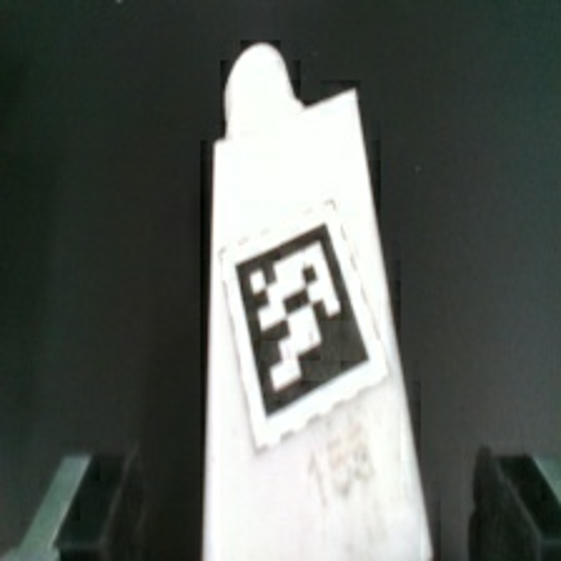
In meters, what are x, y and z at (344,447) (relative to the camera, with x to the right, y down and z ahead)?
(0.010, 0.016, 0.066)

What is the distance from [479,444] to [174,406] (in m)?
0.081

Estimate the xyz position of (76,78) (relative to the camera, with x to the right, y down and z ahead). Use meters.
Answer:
(-0.079, -0.042, 0.152)

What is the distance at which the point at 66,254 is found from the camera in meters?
0.123

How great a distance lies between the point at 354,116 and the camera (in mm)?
94

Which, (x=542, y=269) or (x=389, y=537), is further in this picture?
(x=542, y=269)

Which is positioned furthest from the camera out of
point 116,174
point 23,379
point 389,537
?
point 116,174

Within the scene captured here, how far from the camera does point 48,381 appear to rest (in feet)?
0.352

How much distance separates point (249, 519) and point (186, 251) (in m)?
0.072

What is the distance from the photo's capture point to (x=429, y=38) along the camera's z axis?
0.167m

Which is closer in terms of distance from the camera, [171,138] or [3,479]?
[3,479]

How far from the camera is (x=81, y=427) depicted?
0.338ft

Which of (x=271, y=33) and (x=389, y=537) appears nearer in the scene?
(x=389, y=537)

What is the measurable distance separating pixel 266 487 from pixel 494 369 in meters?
0.079

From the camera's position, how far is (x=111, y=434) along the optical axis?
103 mm

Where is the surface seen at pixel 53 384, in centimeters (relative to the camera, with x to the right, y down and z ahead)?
(-6.2, 1.6, 10.7)

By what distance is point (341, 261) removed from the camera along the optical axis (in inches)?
3.13

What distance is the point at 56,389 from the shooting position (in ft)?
0.350

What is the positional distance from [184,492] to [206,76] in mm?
93

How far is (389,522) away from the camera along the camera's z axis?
61mm

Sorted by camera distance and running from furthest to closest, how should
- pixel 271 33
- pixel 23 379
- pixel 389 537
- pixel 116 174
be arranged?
pixel 271 33, pixel 116 174, pixel 23 379, pixel 389 537

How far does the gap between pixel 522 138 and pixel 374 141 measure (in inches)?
2.18
